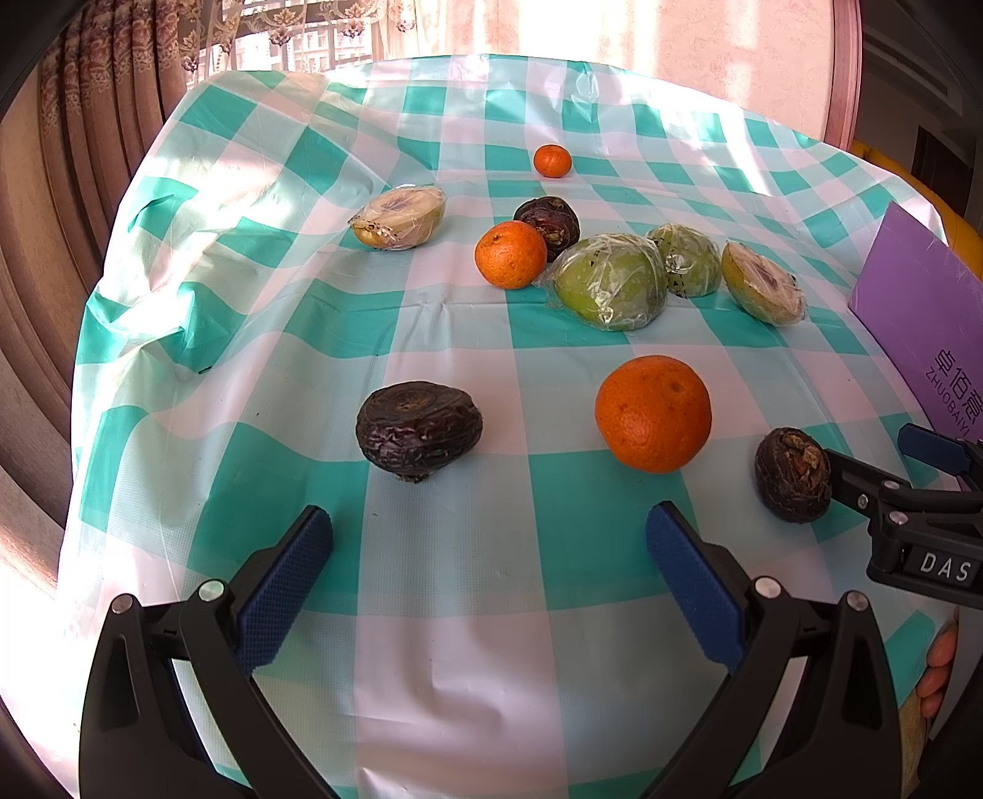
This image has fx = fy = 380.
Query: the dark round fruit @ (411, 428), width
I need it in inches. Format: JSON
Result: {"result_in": 1.5}
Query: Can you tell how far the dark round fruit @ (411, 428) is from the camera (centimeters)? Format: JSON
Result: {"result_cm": 10.9}
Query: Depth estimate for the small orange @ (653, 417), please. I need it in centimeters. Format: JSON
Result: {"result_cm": 10.7}
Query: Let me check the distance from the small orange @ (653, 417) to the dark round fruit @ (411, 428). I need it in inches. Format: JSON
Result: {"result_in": 2.8}
